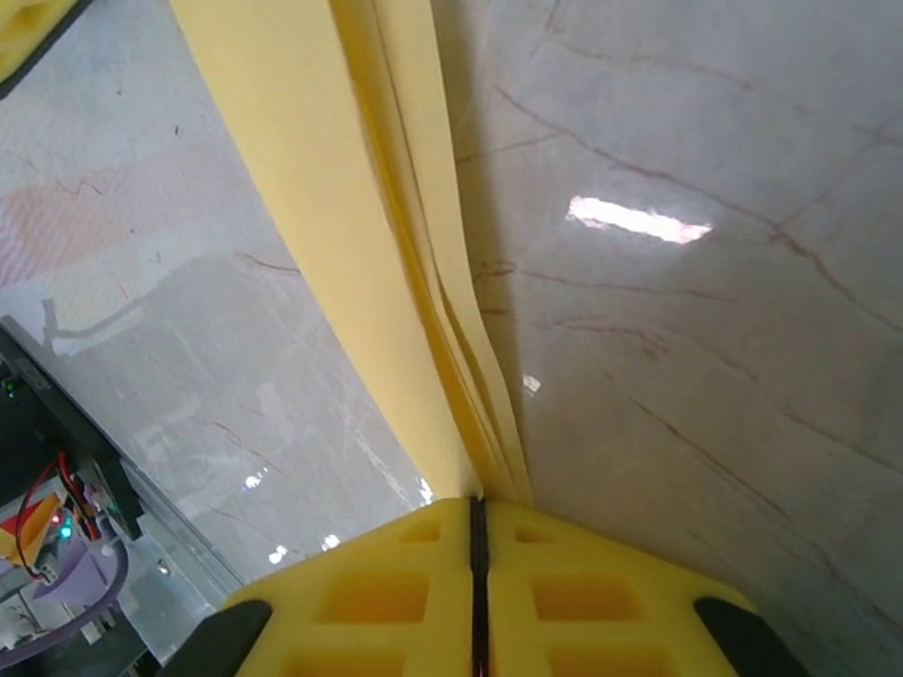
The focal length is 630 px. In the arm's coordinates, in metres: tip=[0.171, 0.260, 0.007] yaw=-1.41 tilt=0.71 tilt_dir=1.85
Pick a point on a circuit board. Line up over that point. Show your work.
Circuit board: pixel (64, 527)
Spot straight below the gripper: (491, 522)
Error right in the picture ≈ -0.337 m
Error up in the picture ≈ -0.250 m
Picture right, in the arm's axes = (cos(yaw), sin(yaw)) = (cos(-1.41), sin(-1.41)) = (0.160, -0.987)
Picture up, in the arm's axes = (-sin(yaw), cos(yaw)) = (0.987, 0.160)
Move = error right × picture right + error up × picture up = -0.337 × (0.160, -0.987) + (-0.250) × (0.987, 0.160) = (-0.301, 0.293) m
Goal = tip + move = (0.171, 0.260) + (-0.301, 0.293) = (-0.130, 0.553) m
Distance to move = √((-0.301)² + 0.293²) = 0.420 m
Lined up already (within 0.02 m)? 0.420 ≥ 0.02, so no
